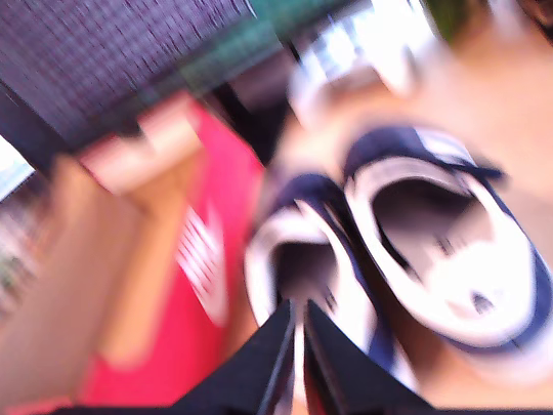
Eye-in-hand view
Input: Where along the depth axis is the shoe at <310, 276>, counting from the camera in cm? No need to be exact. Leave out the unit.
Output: 34
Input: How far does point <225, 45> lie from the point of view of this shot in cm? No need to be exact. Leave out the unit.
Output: 48
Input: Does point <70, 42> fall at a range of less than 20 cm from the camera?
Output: no
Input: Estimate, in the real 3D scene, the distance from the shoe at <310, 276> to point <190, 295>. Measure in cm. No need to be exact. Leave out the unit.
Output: 13
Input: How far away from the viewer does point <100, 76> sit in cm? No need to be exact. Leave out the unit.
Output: 55
